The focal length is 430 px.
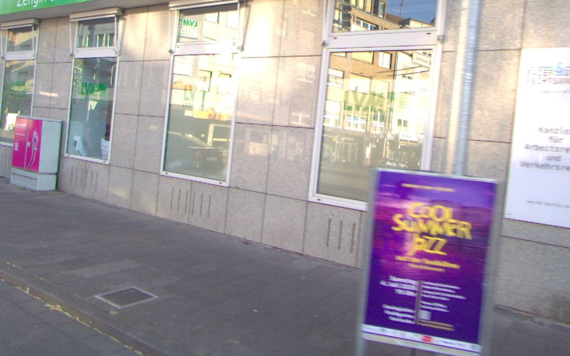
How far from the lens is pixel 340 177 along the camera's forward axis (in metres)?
5.28

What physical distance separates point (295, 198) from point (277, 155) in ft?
2.00

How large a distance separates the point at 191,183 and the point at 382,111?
3140 millimetres

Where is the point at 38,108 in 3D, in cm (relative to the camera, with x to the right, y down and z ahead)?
(-500, -137, 919)

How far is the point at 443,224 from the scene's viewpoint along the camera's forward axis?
2.19 meters

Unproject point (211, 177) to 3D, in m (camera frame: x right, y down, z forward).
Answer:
(-1.07, -0.01, 6.50)

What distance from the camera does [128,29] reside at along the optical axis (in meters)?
7.46

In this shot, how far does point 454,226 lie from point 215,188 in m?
4.48

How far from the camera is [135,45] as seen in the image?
24.0 ft

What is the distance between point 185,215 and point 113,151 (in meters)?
2.04

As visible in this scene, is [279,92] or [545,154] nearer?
[545,154]

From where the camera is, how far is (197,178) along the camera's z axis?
648 cm

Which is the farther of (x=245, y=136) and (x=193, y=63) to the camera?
(x=193, y=63)

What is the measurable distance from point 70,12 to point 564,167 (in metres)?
8.35

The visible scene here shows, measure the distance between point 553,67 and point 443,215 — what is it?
2532 millimetres

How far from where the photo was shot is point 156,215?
6.97m

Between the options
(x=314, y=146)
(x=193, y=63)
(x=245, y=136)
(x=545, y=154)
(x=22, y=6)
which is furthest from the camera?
(x=22, y=6)

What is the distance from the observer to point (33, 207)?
23.0 feet

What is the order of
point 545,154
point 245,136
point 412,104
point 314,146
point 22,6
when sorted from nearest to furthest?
point 545,154
point 412,104
point 314,146
point 245,136
point 22,6

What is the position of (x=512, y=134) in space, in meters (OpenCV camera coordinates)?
(2.17, -0.40, 3.96)

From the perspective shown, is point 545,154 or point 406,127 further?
point 406,127

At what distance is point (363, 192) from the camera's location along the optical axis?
4867 mm

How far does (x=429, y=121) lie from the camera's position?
14.6 feet
